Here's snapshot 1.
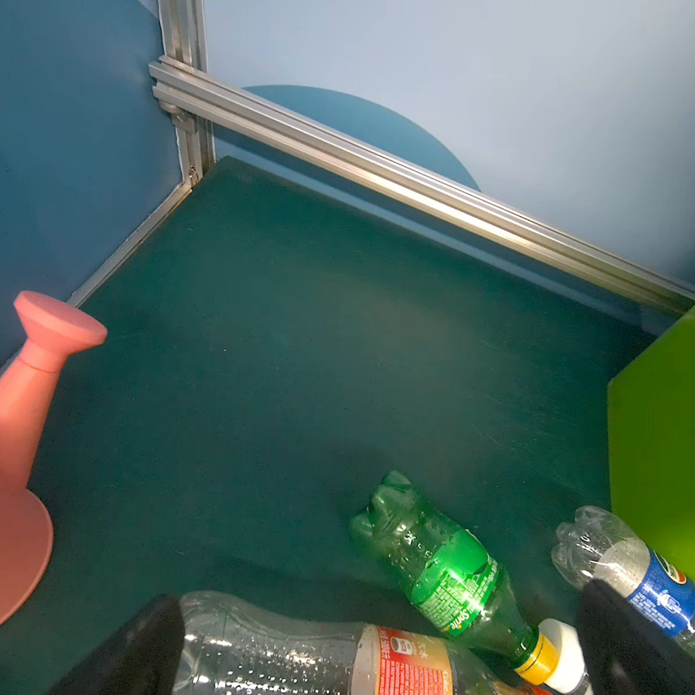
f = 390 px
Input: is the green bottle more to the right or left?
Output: right
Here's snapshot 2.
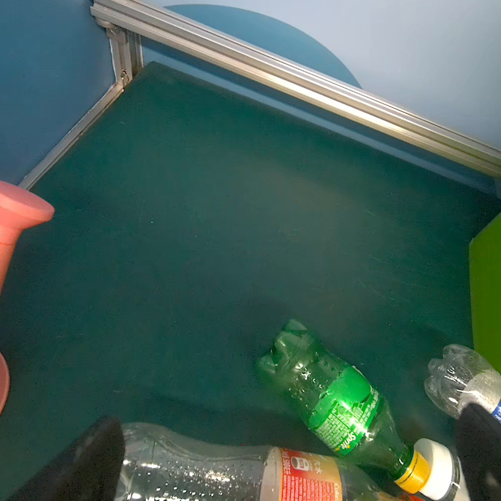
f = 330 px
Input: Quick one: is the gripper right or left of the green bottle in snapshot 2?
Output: left
